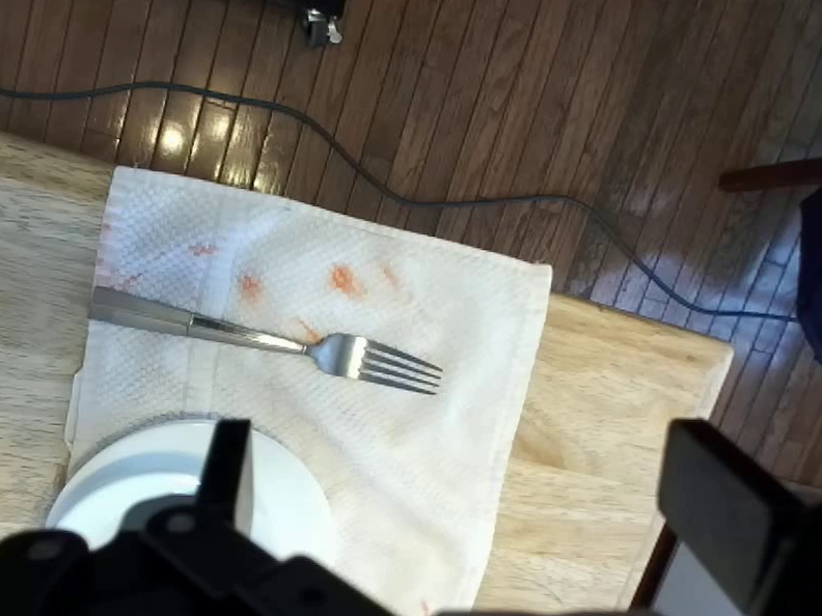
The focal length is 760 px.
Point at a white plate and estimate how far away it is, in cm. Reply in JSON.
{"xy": [142, 468], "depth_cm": 41.6}
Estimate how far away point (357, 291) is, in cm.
45.1
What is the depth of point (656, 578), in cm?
169.8
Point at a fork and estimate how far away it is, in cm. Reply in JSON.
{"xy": [350, 357], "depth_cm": 44.5}
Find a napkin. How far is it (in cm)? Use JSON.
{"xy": [230, 253], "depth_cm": 43.0}
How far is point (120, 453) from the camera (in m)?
0.424
